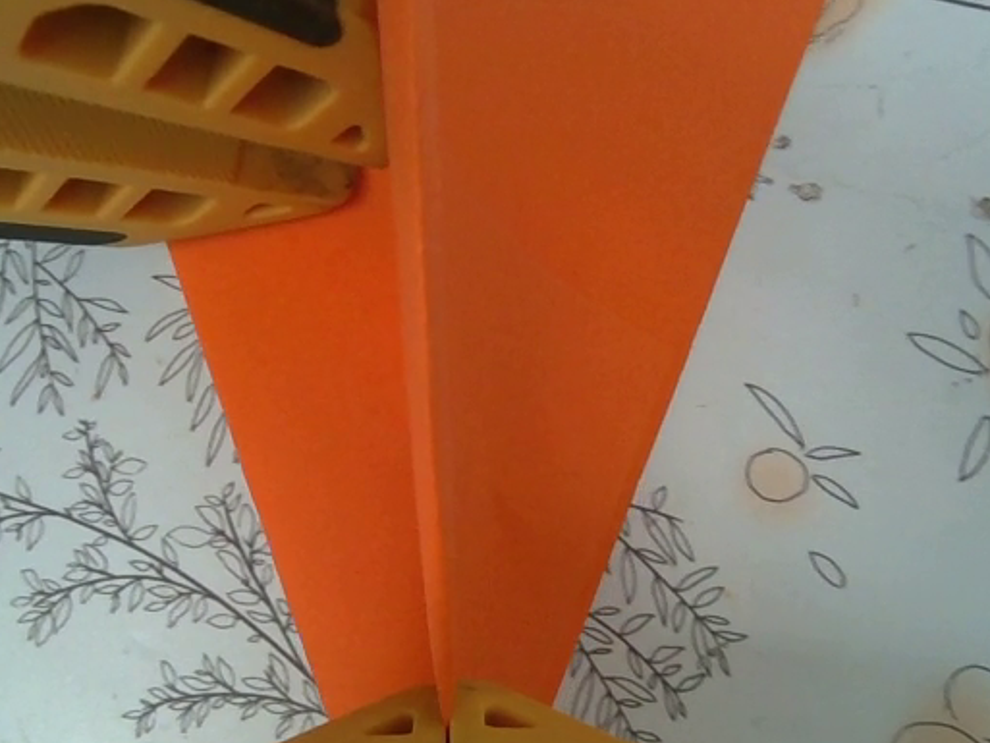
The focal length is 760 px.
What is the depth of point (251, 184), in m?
0.109
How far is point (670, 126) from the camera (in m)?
0.118
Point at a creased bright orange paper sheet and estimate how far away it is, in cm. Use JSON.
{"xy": [448, 356], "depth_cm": 11.3}
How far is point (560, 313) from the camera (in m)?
0.114
